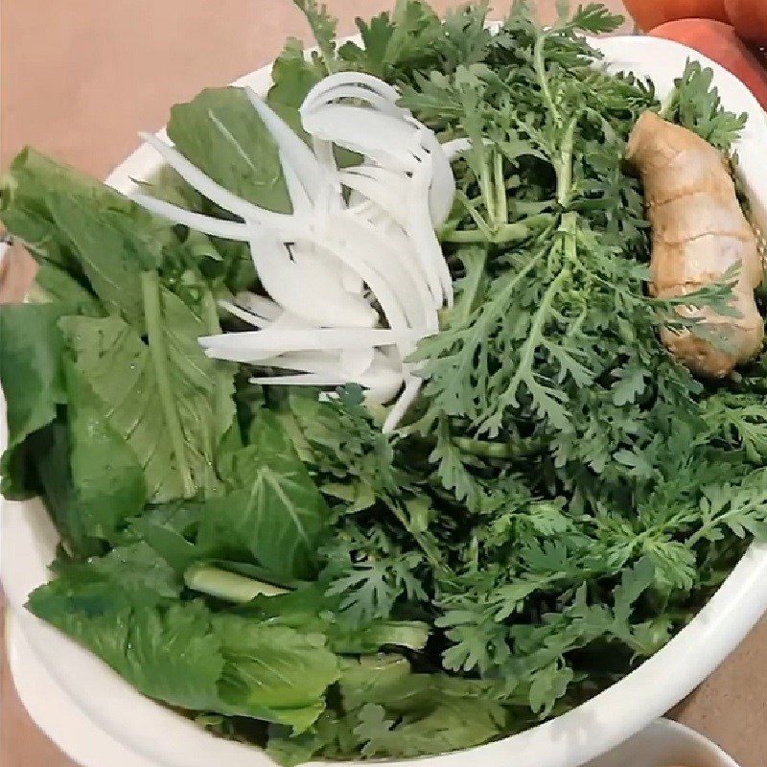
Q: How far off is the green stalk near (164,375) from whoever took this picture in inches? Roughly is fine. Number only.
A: 20
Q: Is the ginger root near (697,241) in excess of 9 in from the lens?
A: yes
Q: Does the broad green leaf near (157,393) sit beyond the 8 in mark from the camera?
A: yes
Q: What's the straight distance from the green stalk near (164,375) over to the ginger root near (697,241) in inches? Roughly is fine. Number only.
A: 8
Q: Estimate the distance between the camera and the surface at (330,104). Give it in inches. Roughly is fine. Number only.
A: 20
